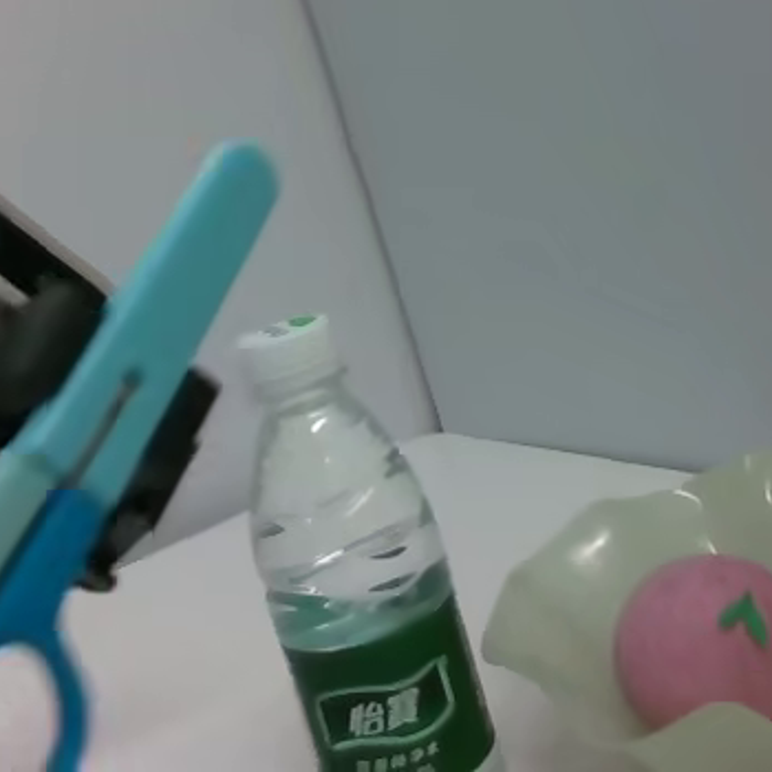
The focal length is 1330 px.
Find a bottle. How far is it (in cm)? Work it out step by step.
Location: (351, 563)
Opposite edges: (264, 581), (438, 532)
Size in the image = √((438 - 264)² + (581 - 532)²) = 181 px
True size ≈ 5.8 cm
Depth = focal length · true size / size in the image = 1330 · 5.8 / 181 = 42.6 cm
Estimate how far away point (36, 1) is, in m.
0.84
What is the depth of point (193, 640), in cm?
67.9
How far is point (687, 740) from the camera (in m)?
0.37
